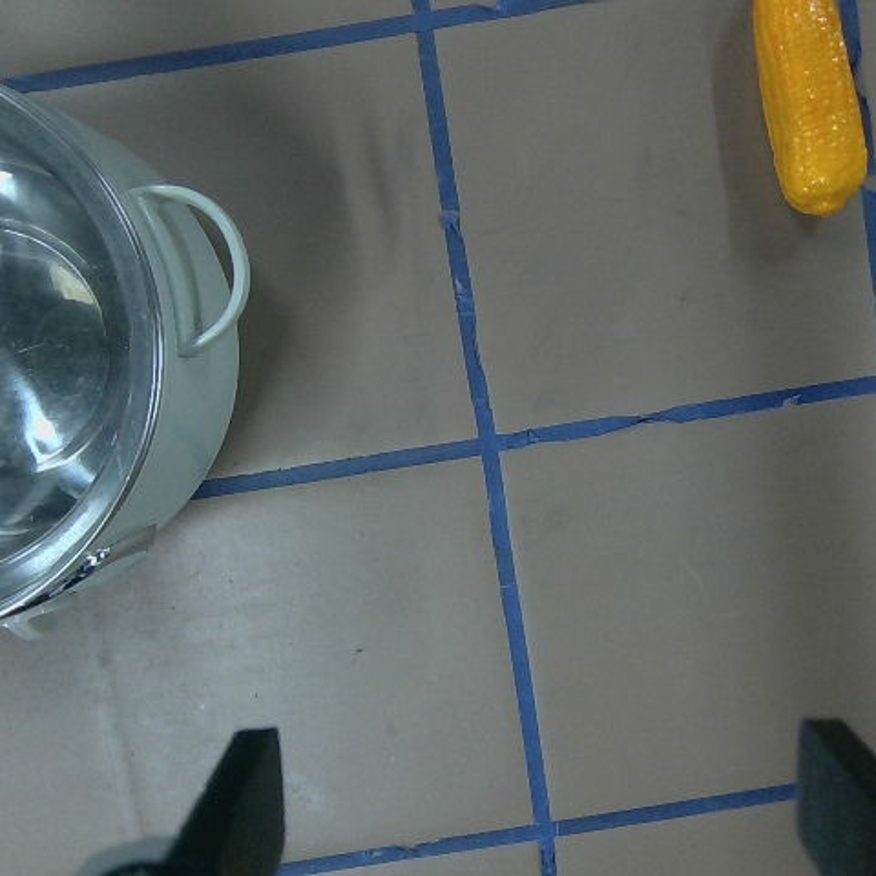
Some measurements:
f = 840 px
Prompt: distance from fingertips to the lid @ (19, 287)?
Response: Looks like 39.5cm.

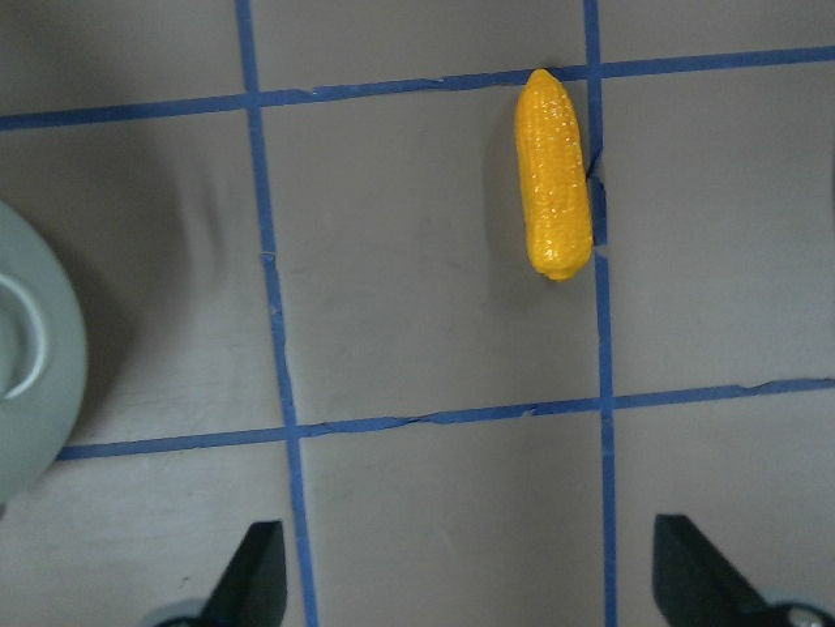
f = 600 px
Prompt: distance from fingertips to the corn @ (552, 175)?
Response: Looks like 28.0cm.

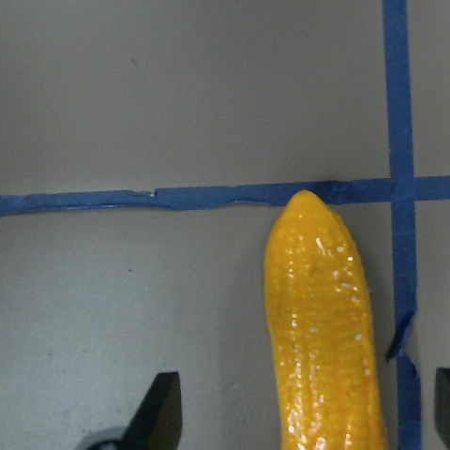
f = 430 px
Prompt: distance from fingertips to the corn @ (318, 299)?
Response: Looks like 3.4cm.

